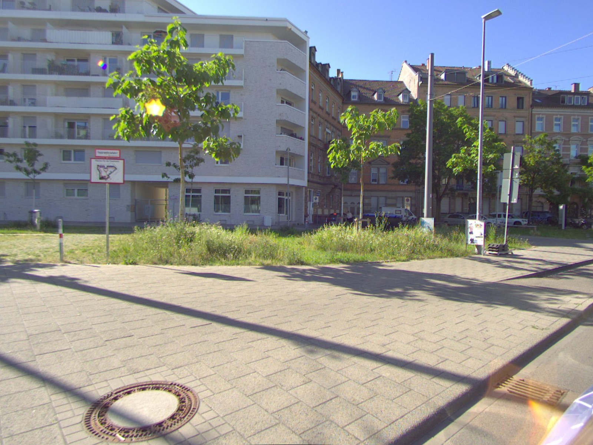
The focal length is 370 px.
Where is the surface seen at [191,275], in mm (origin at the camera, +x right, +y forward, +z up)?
(-2069, 7216, -1001)

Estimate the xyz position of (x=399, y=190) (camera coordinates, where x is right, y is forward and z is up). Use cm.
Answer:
(1394, 4998, 425)

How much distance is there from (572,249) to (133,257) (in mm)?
17903

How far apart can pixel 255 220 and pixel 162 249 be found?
82.0 ft

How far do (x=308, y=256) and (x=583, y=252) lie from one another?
12.5 metres

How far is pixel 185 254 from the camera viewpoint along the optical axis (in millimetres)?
9580

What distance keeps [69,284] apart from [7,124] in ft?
117

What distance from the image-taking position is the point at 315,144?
3937 centimetres

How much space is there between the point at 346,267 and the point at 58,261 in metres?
6.74

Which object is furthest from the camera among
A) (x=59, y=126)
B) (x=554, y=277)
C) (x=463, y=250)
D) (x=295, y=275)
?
(x=59, y=126)

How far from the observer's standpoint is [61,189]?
33.8 meters

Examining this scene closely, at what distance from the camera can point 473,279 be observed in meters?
8.30

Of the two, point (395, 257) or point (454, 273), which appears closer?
point (454, 273)

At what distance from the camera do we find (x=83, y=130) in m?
33.8

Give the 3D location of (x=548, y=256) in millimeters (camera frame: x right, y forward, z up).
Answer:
(9203, 13586, -1178)

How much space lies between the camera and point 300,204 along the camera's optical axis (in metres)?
37.7

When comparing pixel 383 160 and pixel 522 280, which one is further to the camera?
pixel 383 160

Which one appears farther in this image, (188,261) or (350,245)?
(350,245)

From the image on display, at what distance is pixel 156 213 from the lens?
134 feet

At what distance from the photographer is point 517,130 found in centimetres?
5085

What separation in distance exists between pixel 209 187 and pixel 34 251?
24724 mm

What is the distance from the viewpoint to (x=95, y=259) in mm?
8625

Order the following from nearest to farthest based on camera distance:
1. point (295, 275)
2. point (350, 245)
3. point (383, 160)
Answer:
point (295, 275) → point (350, 245) → point (383, 160)
